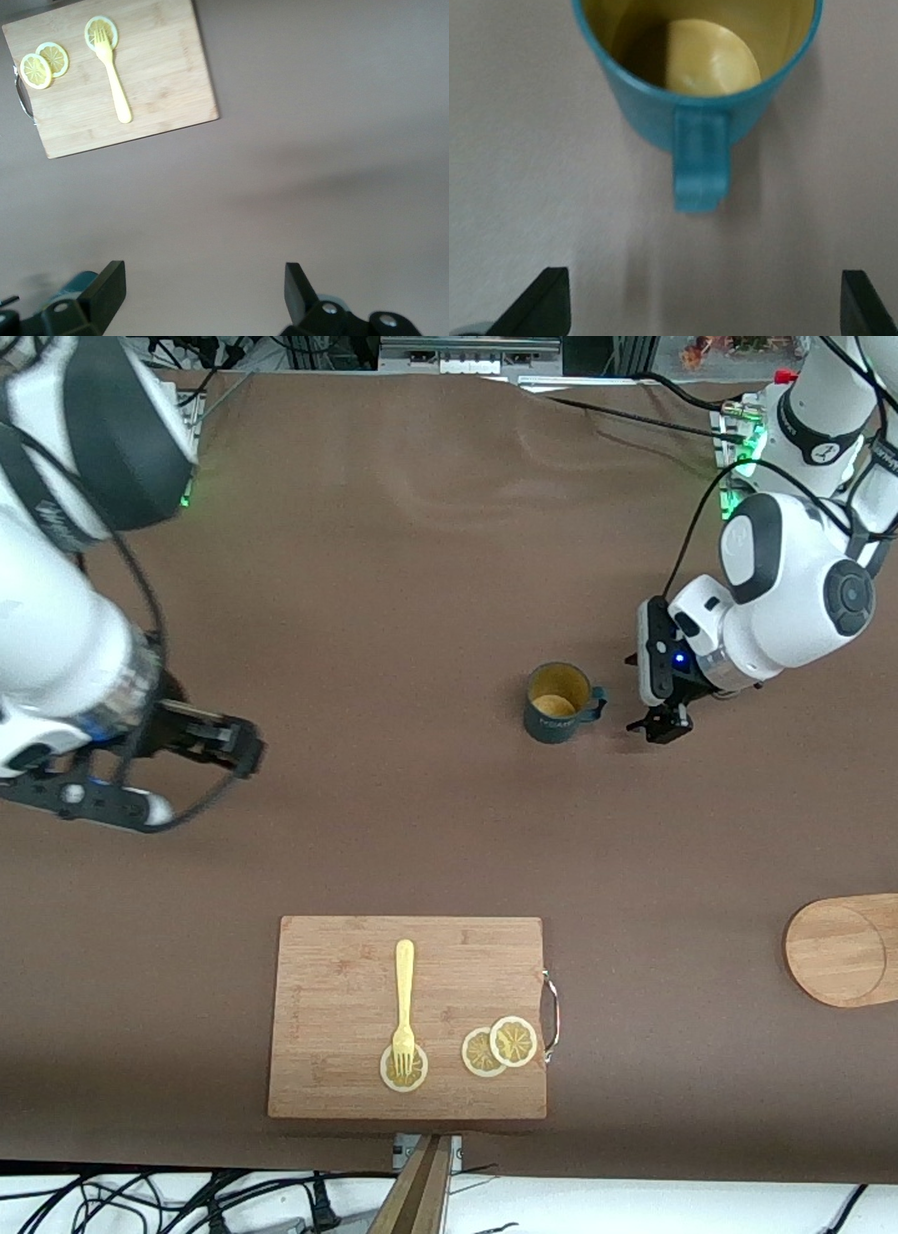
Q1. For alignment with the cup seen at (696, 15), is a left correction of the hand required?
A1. yes

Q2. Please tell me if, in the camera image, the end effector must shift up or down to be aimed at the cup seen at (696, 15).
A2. up

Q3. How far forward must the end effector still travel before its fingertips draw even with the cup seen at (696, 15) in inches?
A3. 3.1

